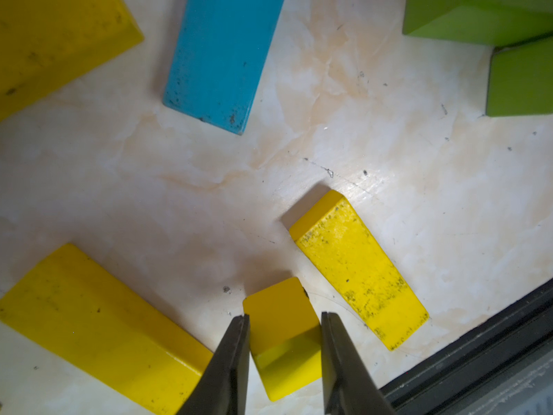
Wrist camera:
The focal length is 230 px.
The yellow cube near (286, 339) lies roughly 0.6 centimeters from the fingertips.
